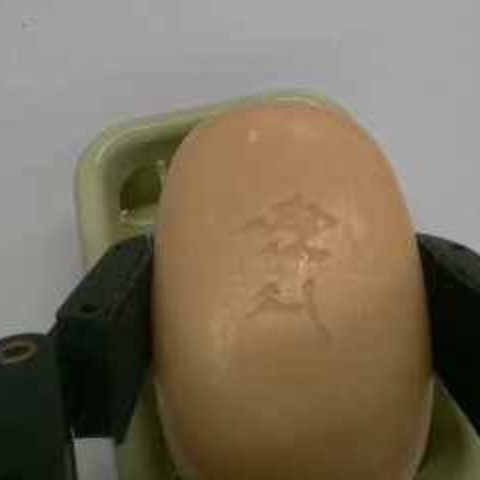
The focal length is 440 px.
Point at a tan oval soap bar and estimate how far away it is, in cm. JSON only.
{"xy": [293, 361], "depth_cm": 7.1}
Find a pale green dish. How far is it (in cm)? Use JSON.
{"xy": [125, 163], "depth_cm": 12.7}
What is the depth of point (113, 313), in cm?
6.8
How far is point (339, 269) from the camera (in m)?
0.075
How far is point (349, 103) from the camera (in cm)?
17.2
